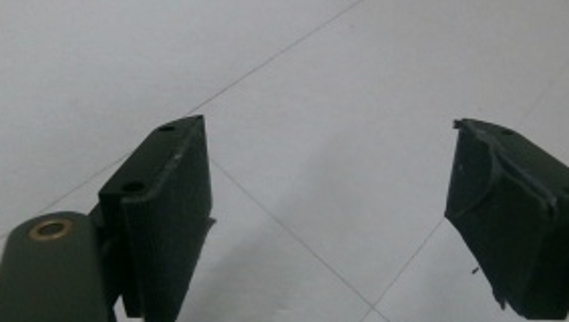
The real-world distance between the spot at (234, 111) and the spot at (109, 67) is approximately 5.0 cm.
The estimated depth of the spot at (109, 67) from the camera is 16.9 cm.
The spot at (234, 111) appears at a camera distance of 16.5 cm.
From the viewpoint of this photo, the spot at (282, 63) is 18.2 cm away.
